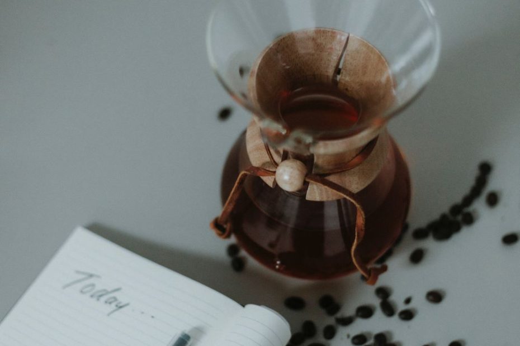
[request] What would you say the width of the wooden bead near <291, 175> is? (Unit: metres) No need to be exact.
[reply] 0.02 m
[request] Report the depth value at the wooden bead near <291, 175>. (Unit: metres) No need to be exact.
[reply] 0.59 m
